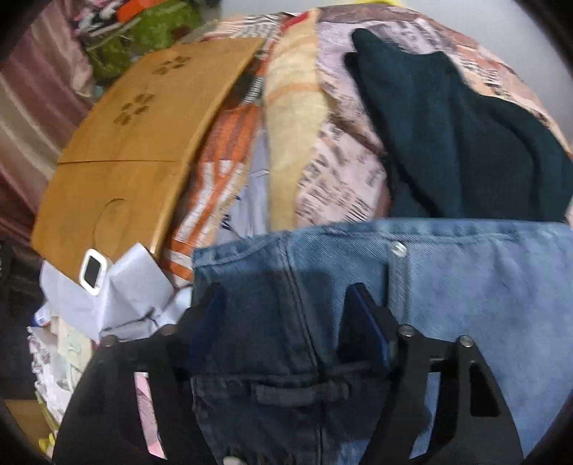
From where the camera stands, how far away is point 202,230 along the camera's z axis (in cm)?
22.3

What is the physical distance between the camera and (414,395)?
0.040m

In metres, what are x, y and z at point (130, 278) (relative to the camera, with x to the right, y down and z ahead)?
(-0.130, 0.040, 0.145)

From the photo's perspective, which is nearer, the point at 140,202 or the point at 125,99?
the point at 140,202

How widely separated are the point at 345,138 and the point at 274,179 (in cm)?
7.2

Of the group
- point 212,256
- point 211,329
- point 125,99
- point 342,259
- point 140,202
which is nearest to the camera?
point 211,329

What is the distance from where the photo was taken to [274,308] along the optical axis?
0.122m

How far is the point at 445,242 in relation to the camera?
0.330ft

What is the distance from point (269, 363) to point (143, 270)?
0.127 m

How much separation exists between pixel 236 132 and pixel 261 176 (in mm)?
100

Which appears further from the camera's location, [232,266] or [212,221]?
[212,221]

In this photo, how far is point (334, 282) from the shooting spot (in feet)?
0.383

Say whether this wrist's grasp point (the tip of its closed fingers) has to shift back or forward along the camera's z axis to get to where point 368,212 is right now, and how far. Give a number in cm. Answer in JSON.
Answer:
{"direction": "forward", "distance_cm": 4.0}

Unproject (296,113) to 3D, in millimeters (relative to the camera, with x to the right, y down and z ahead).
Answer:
(8, -110, 187)

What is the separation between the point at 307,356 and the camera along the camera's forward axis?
10.7cm

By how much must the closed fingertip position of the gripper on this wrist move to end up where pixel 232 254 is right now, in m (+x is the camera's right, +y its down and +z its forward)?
(-0.034, -0.020, 0.006)

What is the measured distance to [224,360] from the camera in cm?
11.3

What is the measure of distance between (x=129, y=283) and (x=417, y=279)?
0.673ft

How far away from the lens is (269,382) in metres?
0.103

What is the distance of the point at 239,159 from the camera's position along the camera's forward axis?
0.243 m

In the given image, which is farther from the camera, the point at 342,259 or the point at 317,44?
the point at 317,44

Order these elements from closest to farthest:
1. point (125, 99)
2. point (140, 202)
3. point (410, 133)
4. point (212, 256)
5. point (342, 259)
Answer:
point (342, 259)
point (212, 256)
point (410, 133)
point (140, 202)
point (125, 99)

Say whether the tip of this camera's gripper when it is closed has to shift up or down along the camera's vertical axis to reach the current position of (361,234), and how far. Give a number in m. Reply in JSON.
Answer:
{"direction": "up", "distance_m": 0.033}

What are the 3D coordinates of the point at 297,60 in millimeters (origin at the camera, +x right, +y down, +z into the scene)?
(13, -230, 232)

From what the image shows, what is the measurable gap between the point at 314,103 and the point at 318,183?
89mm

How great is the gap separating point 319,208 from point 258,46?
37.0cm

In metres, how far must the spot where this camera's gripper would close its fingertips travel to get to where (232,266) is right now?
0.037
